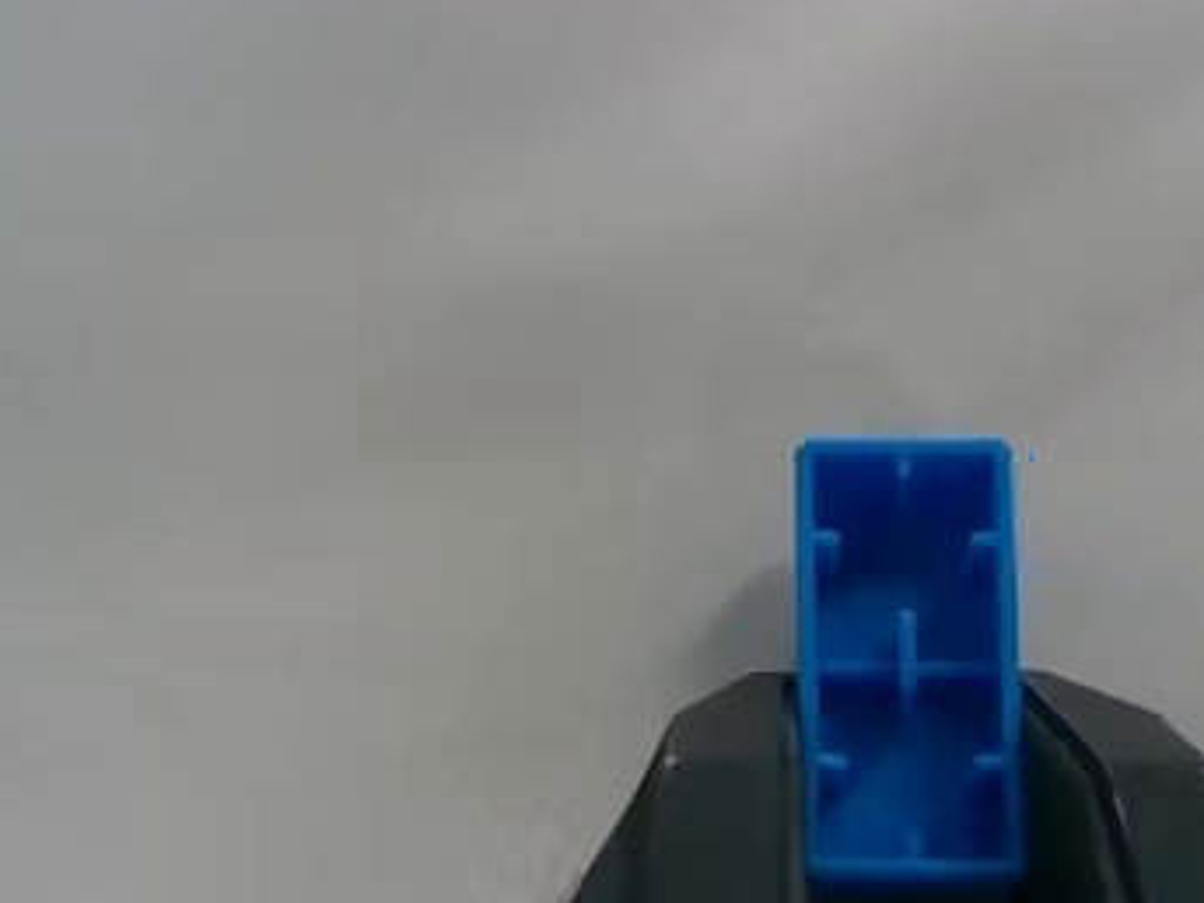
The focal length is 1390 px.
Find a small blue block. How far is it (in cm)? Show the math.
Pixel: (911, 663)
Opposite edges: (798, 665), (1015, 660)
Size in pixels = sqrt((1015 - 798)**2 + (665 - 660)**2) = 217 px
True size ~ 1.5 cm
Distance = focal length * true size / size in pixels = 1390 * 1.5 / 217 = 9.6 cm
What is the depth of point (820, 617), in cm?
9.9
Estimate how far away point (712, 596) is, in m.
0.109
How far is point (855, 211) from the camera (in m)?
0.124
